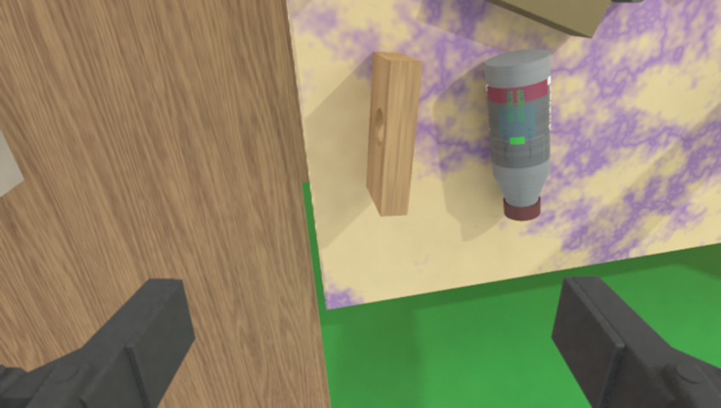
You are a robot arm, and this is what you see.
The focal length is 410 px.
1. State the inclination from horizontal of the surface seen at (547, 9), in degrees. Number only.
0
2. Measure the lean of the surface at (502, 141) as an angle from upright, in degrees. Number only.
29
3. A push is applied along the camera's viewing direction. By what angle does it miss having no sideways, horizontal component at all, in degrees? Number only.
28
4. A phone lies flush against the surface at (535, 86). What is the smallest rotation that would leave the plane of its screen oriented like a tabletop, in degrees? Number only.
3
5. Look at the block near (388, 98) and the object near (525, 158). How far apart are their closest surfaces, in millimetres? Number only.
59
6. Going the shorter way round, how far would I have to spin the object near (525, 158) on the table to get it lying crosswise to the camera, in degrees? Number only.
77
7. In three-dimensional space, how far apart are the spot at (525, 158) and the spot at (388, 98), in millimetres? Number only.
122
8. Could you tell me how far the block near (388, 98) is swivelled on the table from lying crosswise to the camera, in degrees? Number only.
88
